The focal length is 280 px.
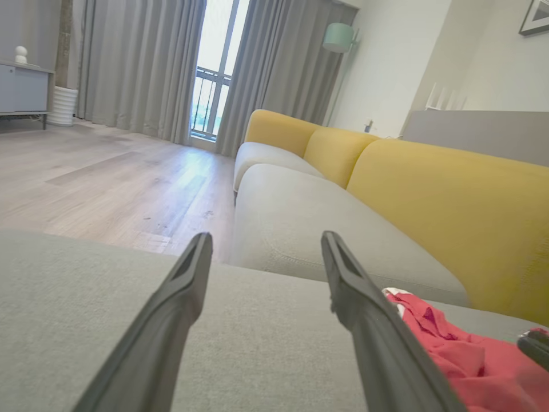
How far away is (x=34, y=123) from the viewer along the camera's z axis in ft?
7.956

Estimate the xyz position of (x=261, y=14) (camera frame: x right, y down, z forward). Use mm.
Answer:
(-157, -2196, 3257)

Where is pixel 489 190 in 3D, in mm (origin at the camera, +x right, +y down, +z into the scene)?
(596, -44, 785)

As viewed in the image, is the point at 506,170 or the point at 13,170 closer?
the point at 506,170

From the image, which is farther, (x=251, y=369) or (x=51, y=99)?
(x=51, y=99)

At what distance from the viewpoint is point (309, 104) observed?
359.1 cm

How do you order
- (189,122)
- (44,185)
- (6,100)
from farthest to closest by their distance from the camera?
(189,122)
(6,100)
(44,185)

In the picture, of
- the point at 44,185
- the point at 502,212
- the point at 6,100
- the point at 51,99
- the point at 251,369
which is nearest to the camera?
the point at 251,369

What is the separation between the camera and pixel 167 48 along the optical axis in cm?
322.2

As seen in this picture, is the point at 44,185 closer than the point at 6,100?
Yes

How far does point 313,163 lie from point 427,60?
1.049m

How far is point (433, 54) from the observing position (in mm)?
1734

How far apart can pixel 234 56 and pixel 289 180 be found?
286.0cm

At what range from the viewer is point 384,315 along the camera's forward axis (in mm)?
69

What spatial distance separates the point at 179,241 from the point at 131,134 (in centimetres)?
254.9

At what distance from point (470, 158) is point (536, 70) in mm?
896

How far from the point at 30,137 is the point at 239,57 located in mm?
2316

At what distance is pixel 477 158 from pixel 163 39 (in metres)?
3.453

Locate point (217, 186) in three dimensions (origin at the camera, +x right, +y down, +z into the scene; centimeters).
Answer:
(-44.6, -15.2, 216.2)

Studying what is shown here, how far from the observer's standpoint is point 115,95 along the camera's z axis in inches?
128.41

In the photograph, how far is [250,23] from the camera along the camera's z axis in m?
3.268

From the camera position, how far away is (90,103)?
322.8 cm

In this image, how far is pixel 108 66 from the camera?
3168 mm
